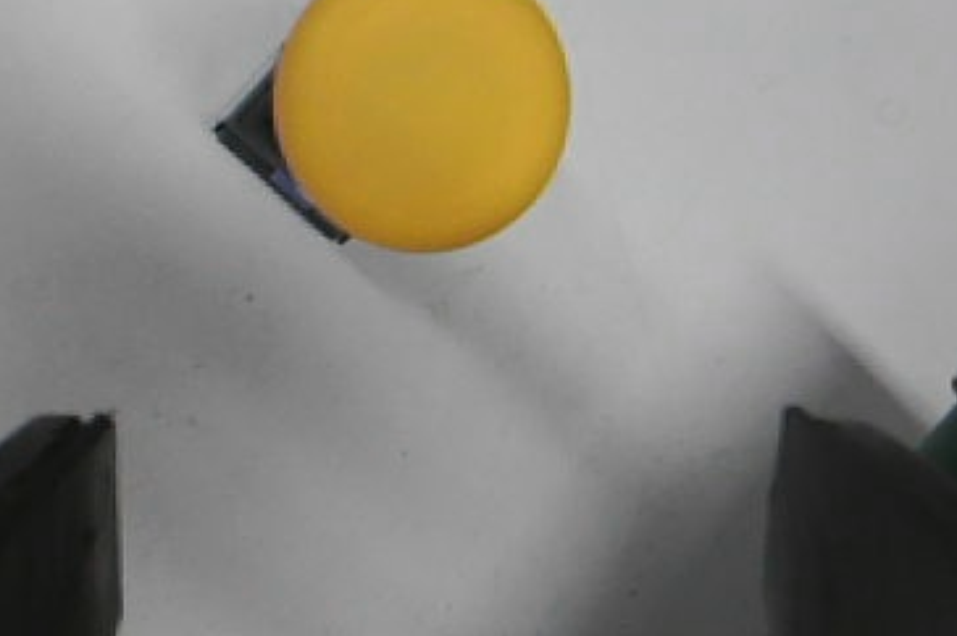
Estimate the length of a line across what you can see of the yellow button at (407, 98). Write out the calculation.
Actual span: about 3.8 cm
Edges: (277, 85), (565, 114)
Apparent span = sqrt((565 - 277)^2 + (114 - 85)^2) = 289 px
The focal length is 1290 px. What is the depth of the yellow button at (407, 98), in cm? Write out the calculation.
Distance = focal length * actual span / apparent span = 1290 * 3.8 / 289 = 17.0 cm
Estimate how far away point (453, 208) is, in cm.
16.4
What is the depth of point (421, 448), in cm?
24.4
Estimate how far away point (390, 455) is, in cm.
24.3
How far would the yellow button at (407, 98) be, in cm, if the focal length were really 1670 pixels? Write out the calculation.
Distance = focal length * actual span / apparent span = 1670 * 3.8 / 289 = 22.0 cm
